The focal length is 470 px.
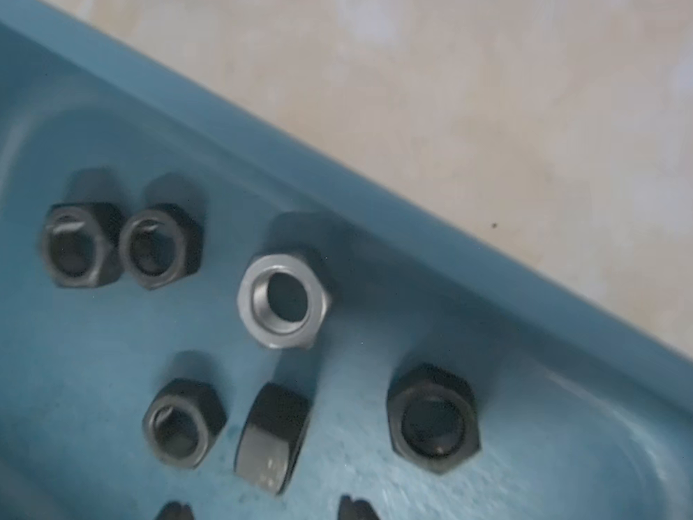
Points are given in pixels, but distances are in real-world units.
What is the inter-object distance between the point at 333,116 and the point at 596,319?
8.3 centimetres

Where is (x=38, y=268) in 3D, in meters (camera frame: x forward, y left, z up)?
(0.143, 0.104, -0.003)

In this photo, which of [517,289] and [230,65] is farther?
[230,65]

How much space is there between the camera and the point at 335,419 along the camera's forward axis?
0.137m

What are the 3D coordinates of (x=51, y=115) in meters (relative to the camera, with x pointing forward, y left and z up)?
(0.126, 0.088, 0.040)

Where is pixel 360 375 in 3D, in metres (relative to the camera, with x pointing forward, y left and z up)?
(0.134, -0.003, -0.030)

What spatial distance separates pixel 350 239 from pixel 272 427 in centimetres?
5.0

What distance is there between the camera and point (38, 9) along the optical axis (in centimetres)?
6.6

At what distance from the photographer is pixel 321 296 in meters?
0.120

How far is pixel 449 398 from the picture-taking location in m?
0.122

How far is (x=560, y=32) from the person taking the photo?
0.383ft

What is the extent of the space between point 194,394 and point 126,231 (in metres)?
0.048

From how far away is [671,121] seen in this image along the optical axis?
11.7cm

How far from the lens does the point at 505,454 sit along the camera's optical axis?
13.1 cm

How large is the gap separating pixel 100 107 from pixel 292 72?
0.192 feet

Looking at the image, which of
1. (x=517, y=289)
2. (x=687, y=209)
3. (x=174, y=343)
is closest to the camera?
(x=517, y=289)

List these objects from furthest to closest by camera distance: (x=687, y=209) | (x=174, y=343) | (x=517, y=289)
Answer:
(x=174, y=343)
(x=687, y=209)
(x=517, y=289)

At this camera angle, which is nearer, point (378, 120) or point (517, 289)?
point (517, 289)

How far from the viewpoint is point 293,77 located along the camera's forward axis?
0.126 metres

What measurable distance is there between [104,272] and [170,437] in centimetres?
5.0

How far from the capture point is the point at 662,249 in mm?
121

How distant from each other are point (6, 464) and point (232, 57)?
6.04 inches
